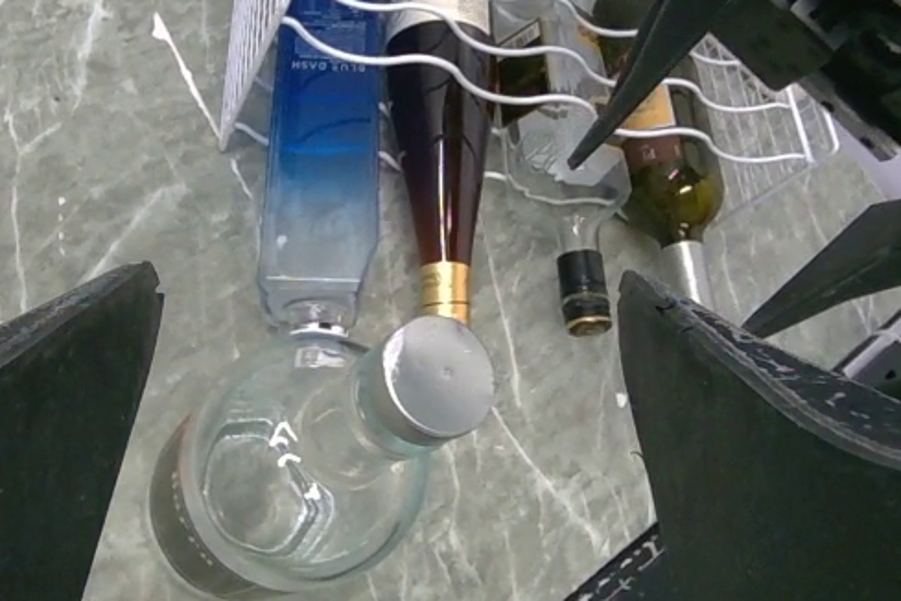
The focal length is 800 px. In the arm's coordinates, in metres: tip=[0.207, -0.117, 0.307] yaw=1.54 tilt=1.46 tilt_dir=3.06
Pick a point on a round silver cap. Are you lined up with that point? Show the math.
Round silver cap: at (428, 371)
Going straight down, the gripper lands at: (205, 471)
Offset right in the image ≈ 0.034 m
Offset up in the image ≈ 0.006 m
Image right, in the arm's axes = (cos(yaw), sin(yaw)) = (cos(1.54), sin(1.54)) = (0.031, 1.000)
Image up, in the arm's axes = (-sin(yaw), cos(yaw)) = (-1.000, 0.031)
Move = offset right × image right + offset up × image up = 0.034 × (0.031, 1.000) + 0.006 × (-1.000, 0.031) = (-0.005, 0.034) m
New position = tip + move = (0.207, -0.117) + (-0.005, 0.034) = (0.202, -0.083) m
Length of the move = √((-0.005)² + 0.034²) = 0.034 m
Lined up (within 0.02 m)? 0.034 ≥ 0.02, so no
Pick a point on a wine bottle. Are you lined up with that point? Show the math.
Wine bottle: at (439, 113)
Going straight down, the gripper lands at: (205, 471)
Offset right in the image ≈ 0.123 m
Offset up in the image ≈ 0.245 m
Image right, in the arm's axes = (cos(yaw), sin(yaw)) = (cos(1.54), sin(1.54)) = (0.031, 1.000)
Image up, in the arm's axes = (-sin(yaw), cos(yaw)) = (-1.000, 0.031)
Move = offset right × image right + offset up × image up = 0.123 × (0.031, 1.000) + 0.245 × (-1.000, 0.031) = (-0.241, 0.131) m
New position = tip + move = (0.207, -0.117) + (-0.241, 0.131) = (-0.034, 0.014) m
Length of the move = √((-0.241)² + 0.131²) = 0.274 m
Lined up (within 0.02 m)? 0.274 ≥ 0.02, so no
